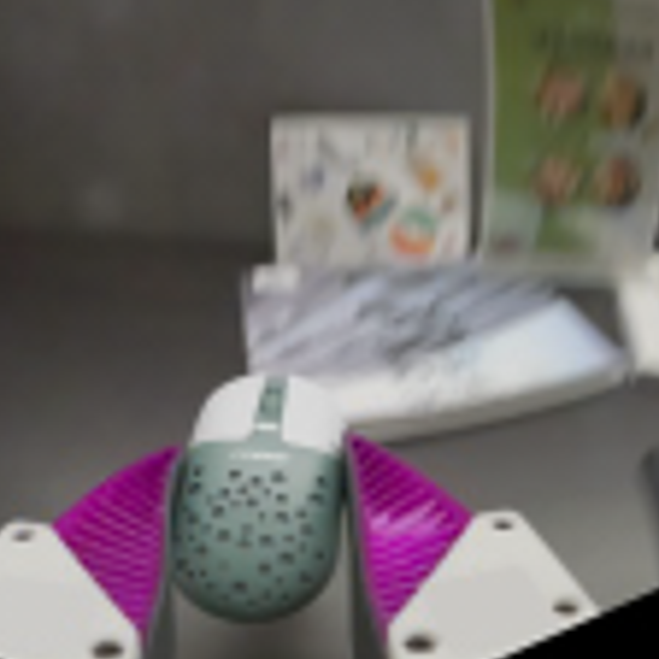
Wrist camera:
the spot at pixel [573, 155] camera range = 44.8 centimeters.
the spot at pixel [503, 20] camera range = 38.6 centimeters.
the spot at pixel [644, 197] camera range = 45.9 centimeters.
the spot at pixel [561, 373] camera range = 36.6 centimeters.
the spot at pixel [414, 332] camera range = 43.2 centimeters.
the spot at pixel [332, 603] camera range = 24.4 centimeters.
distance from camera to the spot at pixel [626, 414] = 36.1 centimeters.
